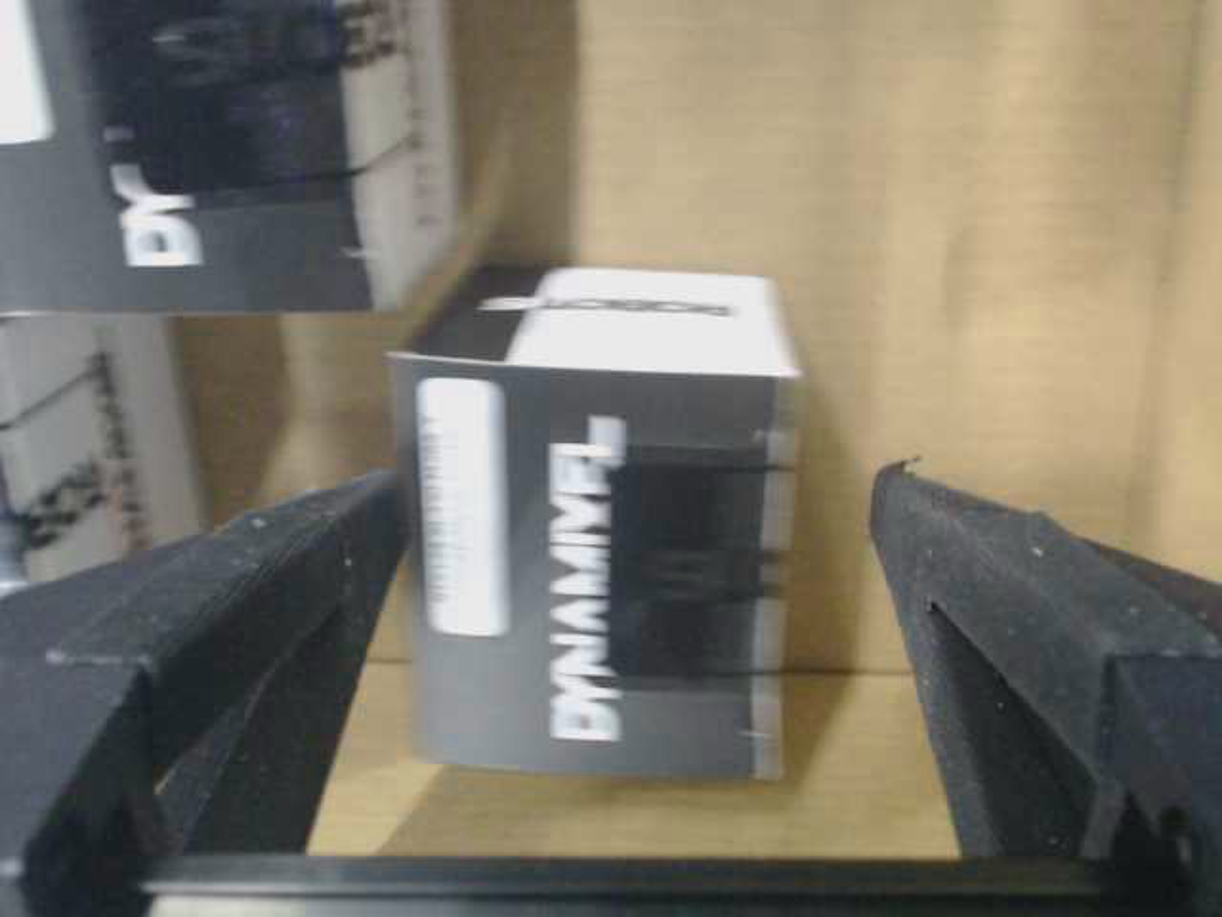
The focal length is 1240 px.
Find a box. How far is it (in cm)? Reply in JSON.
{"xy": [602, 526], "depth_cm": 16.0}
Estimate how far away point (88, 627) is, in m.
0.092
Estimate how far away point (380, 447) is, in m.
0.209
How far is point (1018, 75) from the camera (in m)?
0.182
